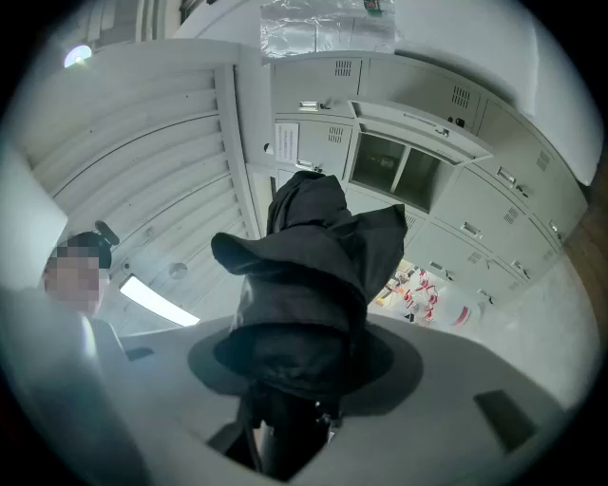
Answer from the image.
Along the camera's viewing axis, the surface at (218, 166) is 57.4 inches out.
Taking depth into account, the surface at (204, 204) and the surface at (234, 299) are 83.6 inches apart.
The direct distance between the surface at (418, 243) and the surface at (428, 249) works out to 2.7 inches.
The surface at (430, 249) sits 24.4 inches from the camera.
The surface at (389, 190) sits 25.3 inches from the camera.
